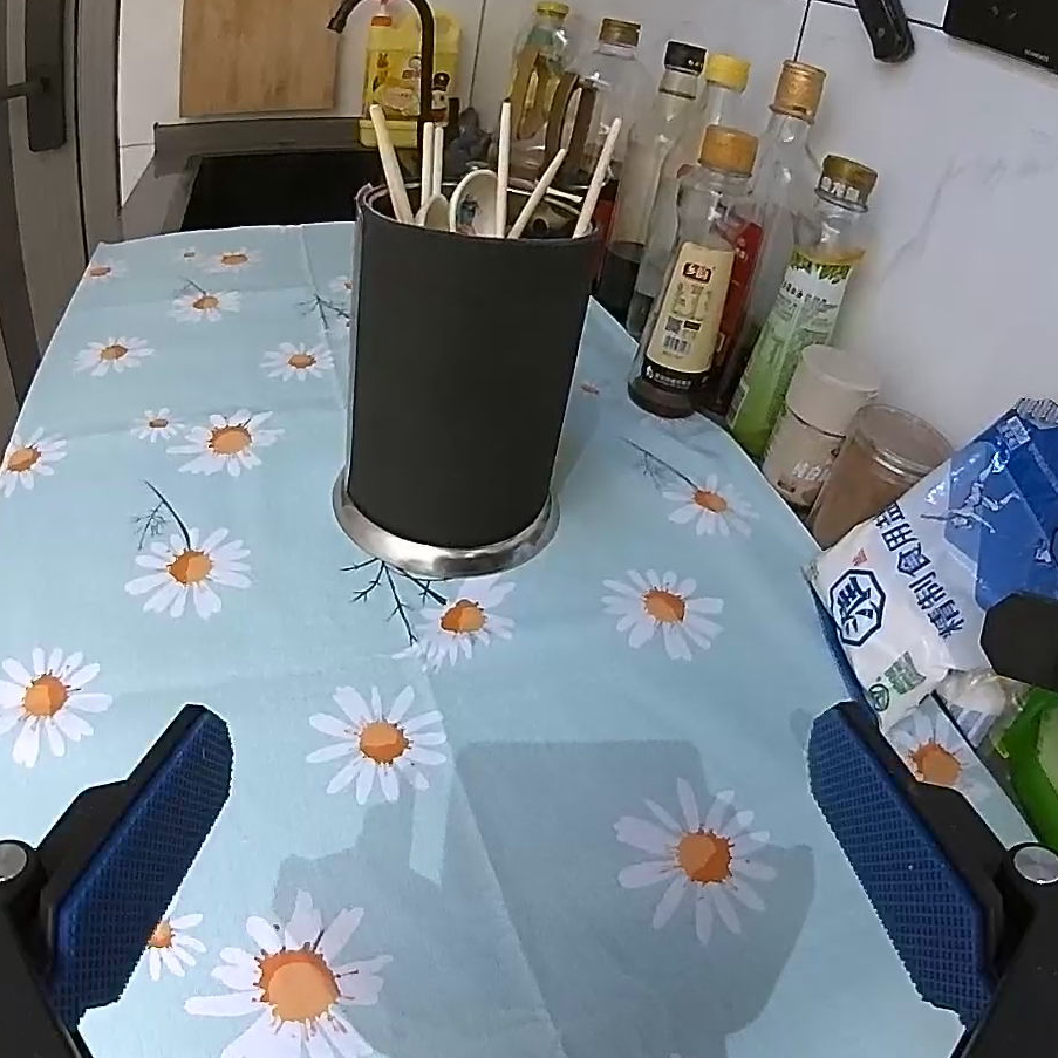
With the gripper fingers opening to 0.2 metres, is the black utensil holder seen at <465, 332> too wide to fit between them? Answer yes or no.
No.
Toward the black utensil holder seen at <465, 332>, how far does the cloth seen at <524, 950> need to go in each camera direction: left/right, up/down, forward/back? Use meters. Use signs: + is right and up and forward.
-0.023, 0.221, 0.064
